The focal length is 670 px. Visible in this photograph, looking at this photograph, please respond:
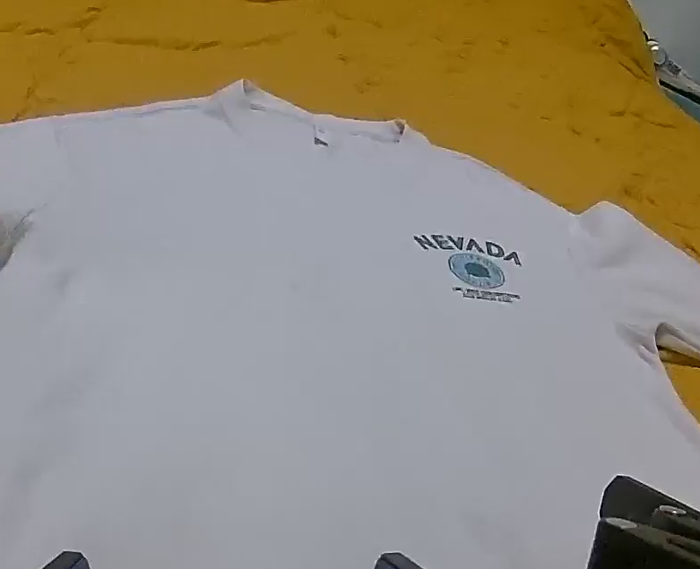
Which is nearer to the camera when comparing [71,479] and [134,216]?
[71,479]

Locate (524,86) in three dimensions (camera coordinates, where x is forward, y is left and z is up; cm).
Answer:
(103.5, -28.7, 32.5)

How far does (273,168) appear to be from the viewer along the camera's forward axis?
582mm

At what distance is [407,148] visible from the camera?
27.32 inches

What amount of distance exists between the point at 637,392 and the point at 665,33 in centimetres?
213.2

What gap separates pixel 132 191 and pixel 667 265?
0.526 meters

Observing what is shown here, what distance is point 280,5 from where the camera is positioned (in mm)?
1093

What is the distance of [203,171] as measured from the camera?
550 millimetres

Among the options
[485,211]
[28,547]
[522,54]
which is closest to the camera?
[28,547]

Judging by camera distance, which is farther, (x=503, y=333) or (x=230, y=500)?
(x=503, y=333)

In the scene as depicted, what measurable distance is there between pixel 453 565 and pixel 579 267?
36.3 centimetres

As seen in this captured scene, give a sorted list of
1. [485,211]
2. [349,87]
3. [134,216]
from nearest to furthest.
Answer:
1. [134,216]
2. [485,211]
3. [349,87]

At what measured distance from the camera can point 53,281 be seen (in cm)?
39.7

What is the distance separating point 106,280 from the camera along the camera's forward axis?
412 mm

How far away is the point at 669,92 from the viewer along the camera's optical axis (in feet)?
5.963

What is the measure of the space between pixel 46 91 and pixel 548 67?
927mm

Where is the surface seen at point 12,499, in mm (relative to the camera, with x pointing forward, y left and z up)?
(262, 150, -93)

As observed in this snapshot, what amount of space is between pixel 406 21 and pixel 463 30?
0.131 metres

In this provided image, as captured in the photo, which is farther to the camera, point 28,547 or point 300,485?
point 300,485

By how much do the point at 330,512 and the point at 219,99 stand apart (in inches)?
18.84

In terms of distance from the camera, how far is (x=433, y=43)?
44.00 inches

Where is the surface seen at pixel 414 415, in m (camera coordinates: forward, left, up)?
(0.392, -0.039, -0.076)

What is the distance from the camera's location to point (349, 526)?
313 millimetres
